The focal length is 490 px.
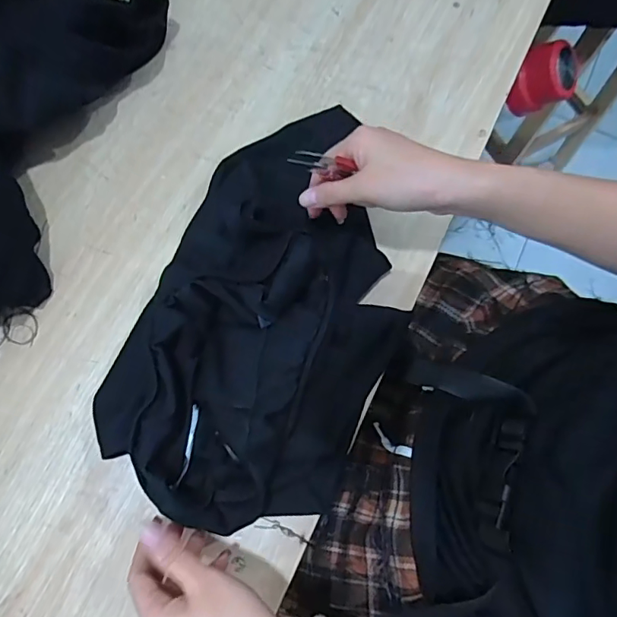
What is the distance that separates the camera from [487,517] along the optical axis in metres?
0.336

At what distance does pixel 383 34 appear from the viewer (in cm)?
54.2

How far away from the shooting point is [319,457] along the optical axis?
0.396 m

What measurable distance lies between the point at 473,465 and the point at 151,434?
23.1 cm

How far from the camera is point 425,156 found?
0.364 m

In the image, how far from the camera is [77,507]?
0.387 m

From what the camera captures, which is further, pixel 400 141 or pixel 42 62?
pixel 42 62

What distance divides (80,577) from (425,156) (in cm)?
42.0

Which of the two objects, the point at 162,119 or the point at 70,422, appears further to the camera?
the point at 162,119

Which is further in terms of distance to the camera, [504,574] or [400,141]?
[400,141]

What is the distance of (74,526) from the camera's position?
383 millimetres

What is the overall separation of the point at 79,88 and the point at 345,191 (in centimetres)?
27.4

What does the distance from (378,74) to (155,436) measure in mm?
427

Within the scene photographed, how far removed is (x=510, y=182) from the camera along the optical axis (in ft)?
1.133

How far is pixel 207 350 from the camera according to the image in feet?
1.303

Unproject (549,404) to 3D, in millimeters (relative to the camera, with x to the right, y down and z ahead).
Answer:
(157, 63, 331)

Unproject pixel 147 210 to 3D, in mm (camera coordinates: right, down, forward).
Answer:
(-158, -95, 466)

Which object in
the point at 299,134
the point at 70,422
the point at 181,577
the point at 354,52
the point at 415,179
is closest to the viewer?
the point at 181,577

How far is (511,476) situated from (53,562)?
351mm

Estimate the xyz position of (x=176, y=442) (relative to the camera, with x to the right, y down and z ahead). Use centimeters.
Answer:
(-10.4, 10.6, 37.5)

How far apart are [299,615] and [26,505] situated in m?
0.247

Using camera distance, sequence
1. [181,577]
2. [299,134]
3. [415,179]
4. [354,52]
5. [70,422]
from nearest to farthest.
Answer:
[181,577], [415,179], [70,422], [299,134], [354,52]

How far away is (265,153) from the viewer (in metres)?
0.463
